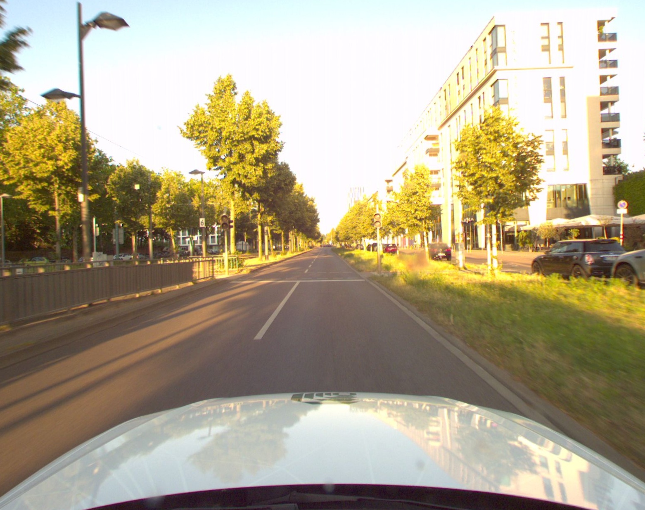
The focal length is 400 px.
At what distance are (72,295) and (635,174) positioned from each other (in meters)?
50.6

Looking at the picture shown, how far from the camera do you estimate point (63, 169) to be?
76.0ft

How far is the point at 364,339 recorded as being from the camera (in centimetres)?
642

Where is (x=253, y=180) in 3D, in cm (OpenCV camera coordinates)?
(-390, -417, 2242)

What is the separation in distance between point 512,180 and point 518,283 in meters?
3.71

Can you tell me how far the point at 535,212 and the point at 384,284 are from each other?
3579 centimetres

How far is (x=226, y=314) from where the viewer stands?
29.6 ft

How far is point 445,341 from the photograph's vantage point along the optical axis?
243 inches

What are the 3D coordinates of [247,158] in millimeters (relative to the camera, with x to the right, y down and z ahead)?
(-4157, -5282, 21988)

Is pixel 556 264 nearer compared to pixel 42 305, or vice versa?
pixel 42 305

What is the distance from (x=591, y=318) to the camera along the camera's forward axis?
6644mm

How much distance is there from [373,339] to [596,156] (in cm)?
4772

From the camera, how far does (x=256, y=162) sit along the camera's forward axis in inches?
901

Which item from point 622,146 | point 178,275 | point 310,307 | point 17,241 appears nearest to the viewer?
point 310,307

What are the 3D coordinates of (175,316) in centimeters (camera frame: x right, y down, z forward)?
(-327, 134, 889)

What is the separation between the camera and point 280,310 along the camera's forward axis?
945cm

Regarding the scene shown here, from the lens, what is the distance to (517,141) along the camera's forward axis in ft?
44.7

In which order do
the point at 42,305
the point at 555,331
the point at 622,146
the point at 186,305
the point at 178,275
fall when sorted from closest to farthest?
the point at 555,331, the point at 42,305, the point at 186,305, the point at 178,275, the point at 622,146

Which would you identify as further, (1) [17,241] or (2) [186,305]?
(1) [17,241]

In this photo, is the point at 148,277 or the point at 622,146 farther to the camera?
the point at 622,146

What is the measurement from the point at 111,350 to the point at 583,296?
29.1ft

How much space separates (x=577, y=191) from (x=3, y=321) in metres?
57.1

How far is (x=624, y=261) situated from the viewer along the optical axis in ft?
36.3
